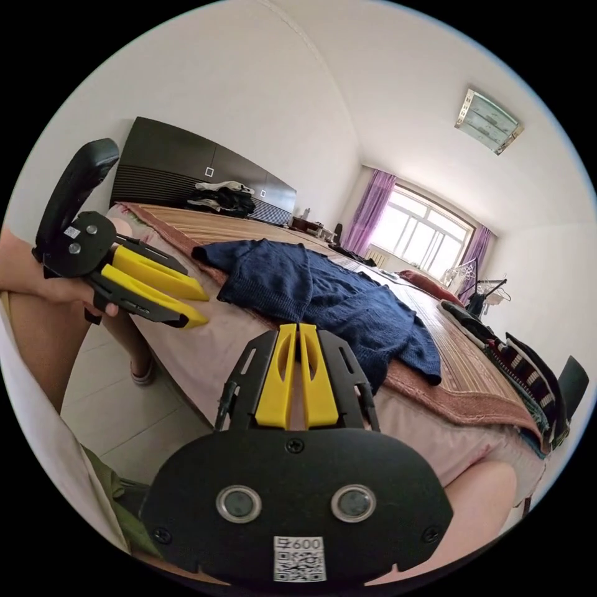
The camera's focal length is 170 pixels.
Comparing point x=362, y=214 with point x=163, y=235, the object at greater depth is point x=362, y=214.
Point x=333, y=163 and point x=395, y=353 differ in depth, and the closer of them is point x=395, y=353.
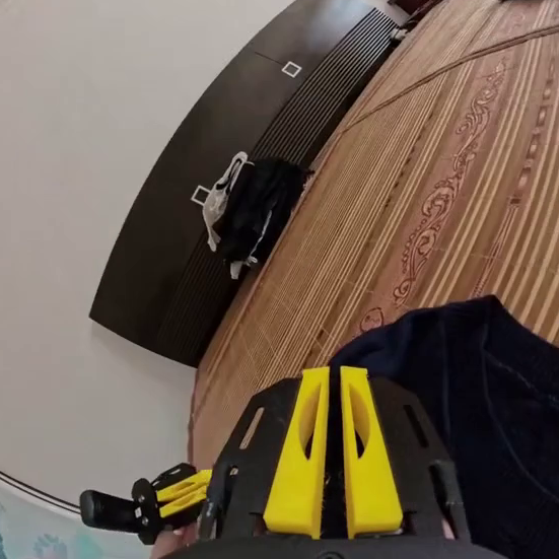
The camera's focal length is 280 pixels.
Comparing point x=138, y=223 with point x=513, y=364, the object at greater depth is point x=138, y=223.
Point x=167, y=406 and point x=432, y=171 differ in depth, and the closer of them is point x=432, y=171.
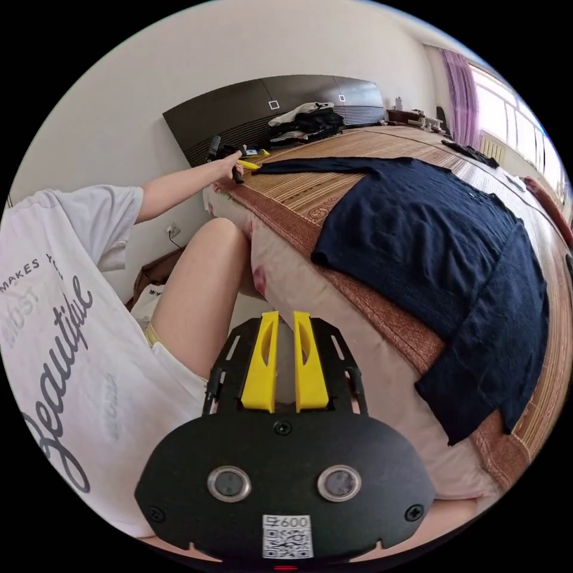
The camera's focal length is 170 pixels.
Comparing point x=354, y=317 with point x=390, y=348, the object at greater depth is point x=354, y=317.
Point x=250, y=200 and point x=419, y=398 differ in depth, and the closer of them is point x=419, y=398.
